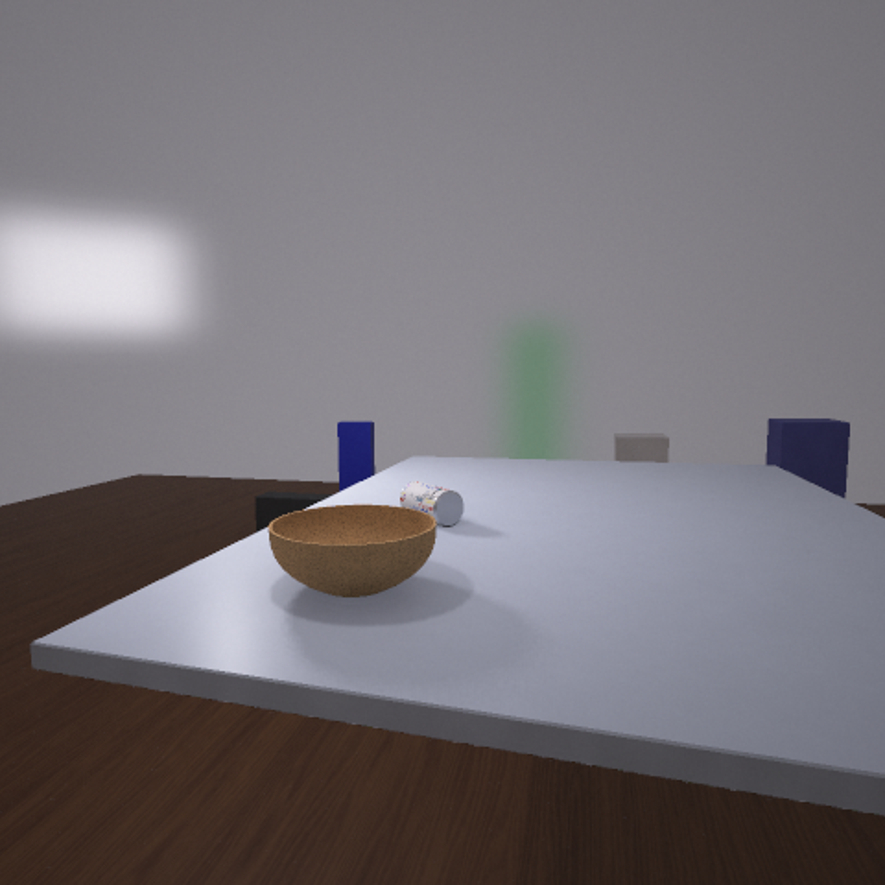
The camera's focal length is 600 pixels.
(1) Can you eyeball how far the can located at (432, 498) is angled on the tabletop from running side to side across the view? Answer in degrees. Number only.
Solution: 56
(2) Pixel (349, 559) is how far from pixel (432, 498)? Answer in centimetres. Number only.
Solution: 41.0
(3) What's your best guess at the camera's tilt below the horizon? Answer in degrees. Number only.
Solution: 6
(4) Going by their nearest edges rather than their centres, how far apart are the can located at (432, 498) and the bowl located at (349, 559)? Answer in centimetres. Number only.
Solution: 19.6
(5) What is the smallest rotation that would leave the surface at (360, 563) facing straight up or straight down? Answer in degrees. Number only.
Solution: 78
